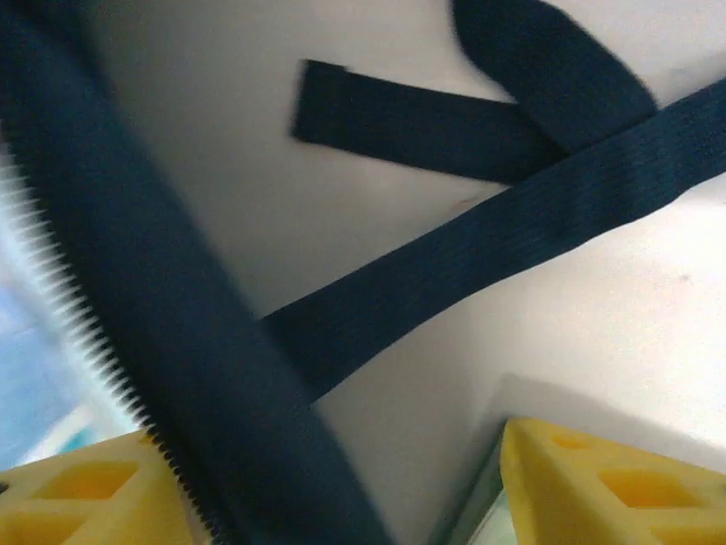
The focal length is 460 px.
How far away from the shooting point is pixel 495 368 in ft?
0.53

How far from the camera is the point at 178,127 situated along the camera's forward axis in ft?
0.53

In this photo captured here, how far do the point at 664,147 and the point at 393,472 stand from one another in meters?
0.14

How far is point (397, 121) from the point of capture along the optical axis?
0.15 m

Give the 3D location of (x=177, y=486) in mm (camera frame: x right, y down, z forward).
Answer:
(-30, 34, 72)

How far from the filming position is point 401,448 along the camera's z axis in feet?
0.57

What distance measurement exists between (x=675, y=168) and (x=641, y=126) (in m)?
0.02

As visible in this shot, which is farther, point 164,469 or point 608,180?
point 608,180

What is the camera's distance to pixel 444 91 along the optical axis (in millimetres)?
146

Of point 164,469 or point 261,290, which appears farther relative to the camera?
point 261,290

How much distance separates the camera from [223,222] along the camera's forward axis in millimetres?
167

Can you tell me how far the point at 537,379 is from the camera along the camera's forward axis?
0.16 m

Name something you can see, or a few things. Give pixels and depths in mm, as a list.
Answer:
- loose strap [510,263]: 147 mm

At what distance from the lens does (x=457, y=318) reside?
0.16 metres

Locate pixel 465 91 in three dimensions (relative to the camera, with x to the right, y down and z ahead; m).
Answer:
(0.032, -0.057, 0.145)

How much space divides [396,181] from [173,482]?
113mm

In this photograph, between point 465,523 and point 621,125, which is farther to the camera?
point 465,523

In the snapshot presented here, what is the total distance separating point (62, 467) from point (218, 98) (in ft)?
0.42
